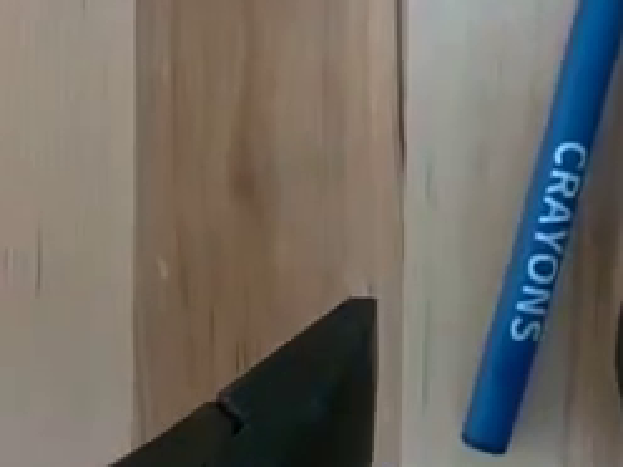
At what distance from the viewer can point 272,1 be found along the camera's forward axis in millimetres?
131

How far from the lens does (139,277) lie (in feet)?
0.452

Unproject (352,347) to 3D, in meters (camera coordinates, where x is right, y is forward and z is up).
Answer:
(0.005, 0.090, -0.012)

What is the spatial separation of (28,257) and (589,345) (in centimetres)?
9.2

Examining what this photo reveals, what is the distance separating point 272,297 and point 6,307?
4.4cm

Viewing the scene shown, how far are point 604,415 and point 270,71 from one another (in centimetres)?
7.7

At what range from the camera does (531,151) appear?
0.126 meters

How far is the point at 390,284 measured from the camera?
0.131 meters

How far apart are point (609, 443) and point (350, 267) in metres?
0.051

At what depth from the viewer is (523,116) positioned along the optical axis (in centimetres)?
12.5

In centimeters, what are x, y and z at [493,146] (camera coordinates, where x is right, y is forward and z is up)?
(2.9, 12.7, 1.4)

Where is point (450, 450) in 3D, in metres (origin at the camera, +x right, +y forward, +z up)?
(0.023, 0.131, -0.035)

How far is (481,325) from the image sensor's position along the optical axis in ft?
0.423

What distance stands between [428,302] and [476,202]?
1.8cm

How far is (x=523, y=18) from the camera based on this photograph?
124mm

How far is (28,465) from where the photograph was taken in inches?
5.64

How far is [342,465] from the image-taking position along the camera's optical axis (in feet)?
0.266

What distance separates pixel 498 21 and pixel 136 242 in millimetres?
68
